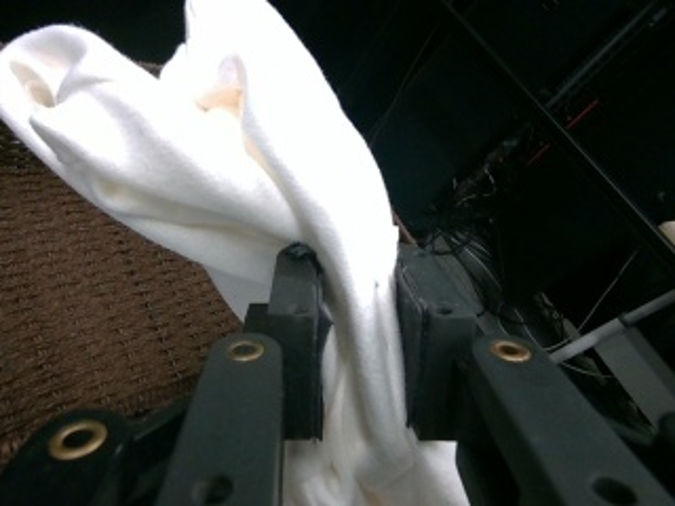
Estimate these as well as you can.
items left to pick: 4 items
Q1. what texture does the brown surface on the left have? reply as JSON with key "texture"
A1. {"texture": "woven"}

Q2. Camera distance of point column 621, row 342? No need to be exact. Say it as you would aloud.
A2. Fifty-seven inches

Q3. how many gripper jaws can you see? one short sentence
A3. There are two gripper jaws in view.

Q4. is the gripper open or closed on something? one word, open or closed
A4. Closed

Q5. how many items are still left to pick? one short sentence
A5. There are 4 items left to pick.

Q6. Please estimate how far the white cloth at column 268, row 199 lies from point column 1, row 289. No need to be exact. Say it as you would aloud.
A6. Twelve inches

